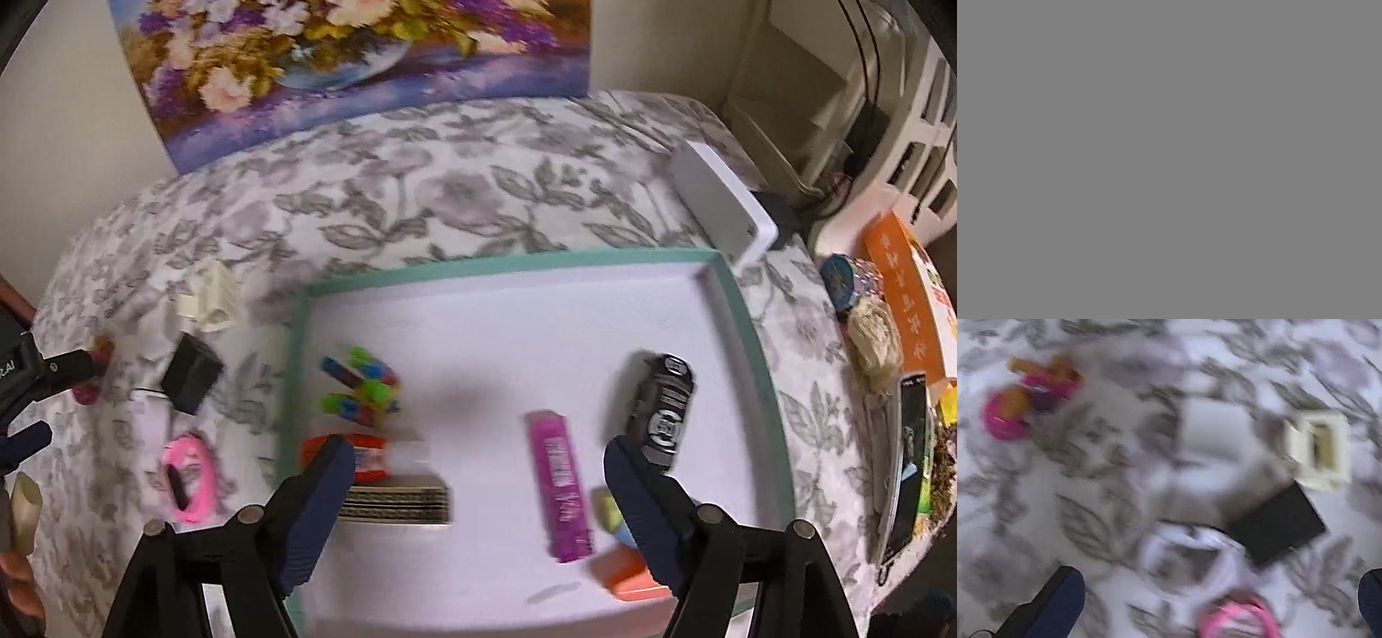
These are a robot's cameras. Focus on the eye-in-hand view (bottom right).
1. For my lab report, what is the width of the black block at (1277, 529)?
0.034 metres
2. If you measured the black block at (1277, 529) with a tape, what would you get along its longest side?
0.049 metres
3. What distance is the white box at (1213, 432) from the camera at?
0.210 metres
